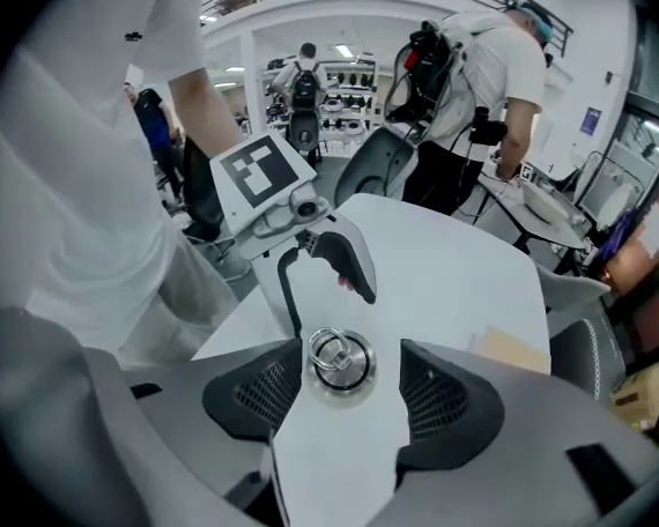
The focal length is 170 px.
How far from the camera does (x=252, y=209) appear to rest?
136mm

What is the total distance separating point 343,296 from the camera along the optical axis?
0.999 feet

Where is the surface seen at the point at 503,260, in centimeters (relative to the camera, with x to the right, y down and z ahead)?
(43.7, -0.3, 31.9)

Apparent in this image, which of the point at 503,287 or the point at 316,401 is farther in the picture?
the point at 503,287

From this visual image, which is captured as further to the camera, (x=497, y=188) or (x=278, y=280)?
(x=497, y=188)

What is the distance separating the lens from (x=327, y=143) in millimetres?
3188

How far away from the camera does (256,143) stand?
13.2cm

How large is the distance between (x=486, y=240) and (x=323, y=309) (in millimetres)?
460

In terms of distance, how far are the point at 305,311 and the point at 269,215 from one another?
18.6 centimetres

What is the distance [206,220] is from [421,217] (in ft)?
3.54

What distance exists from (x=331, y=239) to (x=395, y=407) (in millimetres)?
237

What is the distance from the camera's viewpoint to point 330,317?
0.925 feet

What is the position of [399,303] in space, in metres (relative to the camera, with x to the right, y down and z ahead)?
(0.121, 0.070, 0.286)

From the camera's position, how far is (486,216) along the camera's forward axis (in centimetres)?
169.7

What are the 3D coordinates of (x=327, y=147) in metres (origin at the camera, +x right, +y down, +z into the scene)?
(-0.073, -2.337, 3.121)

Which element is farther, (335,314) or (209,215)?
(209,215)

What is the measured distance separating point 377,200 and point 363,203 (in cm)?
4.9

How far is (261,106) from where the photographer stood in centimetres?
275.9

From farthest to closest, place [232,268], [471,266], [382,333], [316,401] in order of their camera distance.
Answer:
[232,268], [471,266], [382,333], [316,401]

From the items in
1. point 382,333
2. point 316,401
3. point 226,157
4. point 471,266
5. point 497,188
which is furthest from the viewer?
point 497,188

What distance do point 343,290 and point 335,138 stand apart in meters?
3.82

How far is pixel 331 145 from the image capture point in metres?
3.14

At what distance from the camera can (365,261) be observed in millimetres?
185
